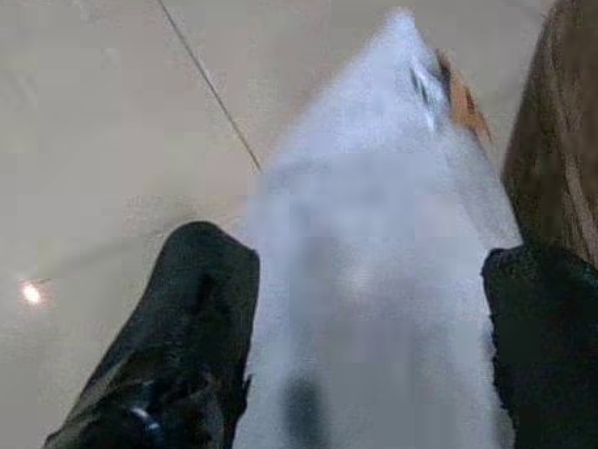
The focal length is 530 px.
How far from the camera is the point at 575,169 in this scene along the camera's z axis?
198mm

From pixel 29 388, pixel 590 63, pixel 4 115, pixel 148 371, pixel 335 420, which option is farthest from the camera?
pixel 4 115

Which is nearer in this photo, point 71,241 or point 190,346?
point 190,346

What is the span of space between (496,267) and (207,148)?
0.713 m

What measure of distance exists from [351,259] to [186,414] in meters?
0.100

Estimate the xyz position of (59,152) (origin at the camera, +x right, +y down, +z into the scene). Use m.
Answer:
(-0.352, -0.107, 0.805)

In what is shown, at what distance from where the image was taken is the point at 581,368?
0.211ft

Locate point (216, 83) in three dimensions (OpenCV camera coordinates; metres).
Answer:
(-0.132, -0.229, 0.864)

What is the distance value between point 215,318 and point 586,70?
21.9 centimetres

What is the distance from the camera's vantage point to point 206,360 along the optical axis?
0.069 meters

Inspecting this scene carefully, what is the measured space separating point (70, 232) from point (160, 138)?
191mm

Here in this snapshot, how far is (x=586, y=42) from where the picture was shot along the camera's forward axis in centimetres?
23.7

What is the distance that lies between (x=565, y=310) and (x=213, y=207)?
0.652 meters

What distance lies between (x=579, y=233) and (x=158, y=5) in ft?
3.340

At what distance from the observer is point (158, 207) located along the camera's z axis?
716 mm

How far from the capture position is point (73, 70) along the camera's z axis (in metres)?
0.921

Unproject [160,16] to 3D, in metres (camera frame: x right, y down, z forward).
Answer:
(-0.260, -0.392, 1.008)

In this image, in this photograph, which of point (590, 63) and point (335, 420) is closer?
point (335, 420)

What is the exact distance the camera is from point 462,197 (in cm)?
17.5

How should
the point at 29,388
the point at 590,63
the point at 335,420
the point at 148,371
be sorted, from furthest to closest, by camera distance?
the point at 29,388, the point at 590,63, the point at 335,420, the point at 148,371

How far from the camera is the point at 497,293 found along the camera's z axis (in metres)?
0.092

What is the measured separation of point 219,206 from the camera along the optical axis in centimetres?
70.7
